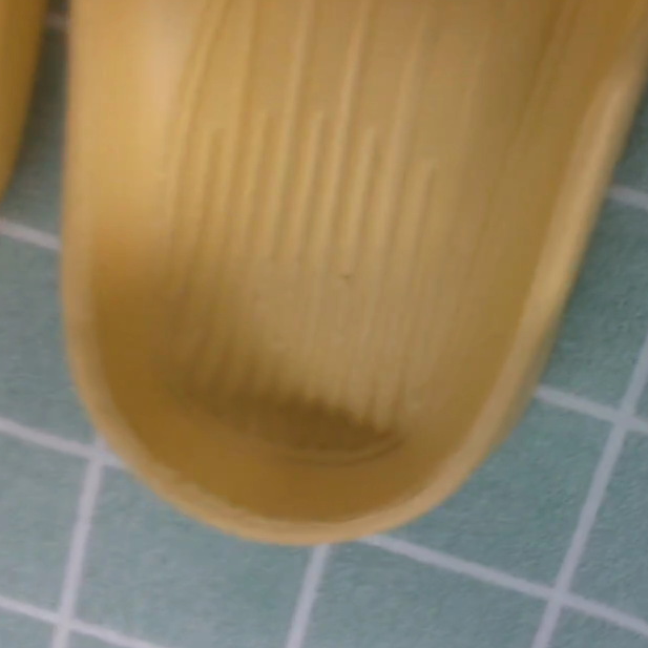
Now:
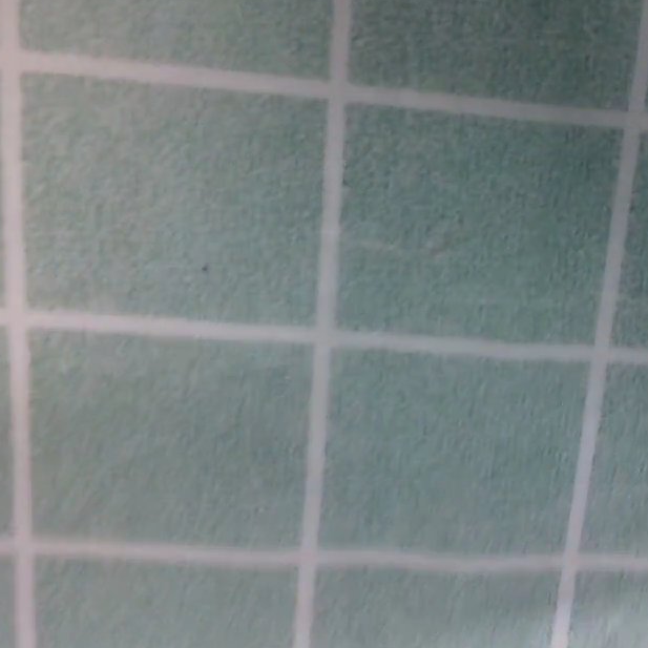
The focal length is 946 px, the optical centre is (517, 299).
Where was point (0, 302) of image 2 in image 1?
[616, 401]
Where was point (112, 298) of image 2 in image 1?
out of view
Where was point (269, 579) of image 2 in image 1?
out of view
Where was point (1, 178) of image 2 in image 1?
out of view
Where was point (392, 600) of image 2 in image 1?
out of view
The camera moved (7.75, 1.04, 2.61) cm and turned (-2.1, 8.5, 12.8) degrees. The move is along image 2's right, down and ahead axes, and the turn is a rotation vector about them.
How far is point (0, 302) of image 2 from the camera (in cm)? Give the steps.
Same point in image 1: (616, 401)
Lens distortion: small
Without the rotation = (616, 401) rotated by (2.1, -8.5, -12.8) degrees = (492, 357)
Shift in x = 492 − 0 = 492 px
Pixels from centre = 492 − 517 = -25 px
Depth = (focal length × move right − pixels from centre × move ahead) / shift = (946 × 7.75 − (-25) × 2.61) / 492 = (7331.5 − (-65.25)) / 492 = 7396.75 / 492 = 15.0 cm
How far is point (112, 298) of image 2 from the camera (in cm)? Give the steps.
Same point in image 1: out of view, so can't triangulate
Estimated depth ≈ 15.3 cm
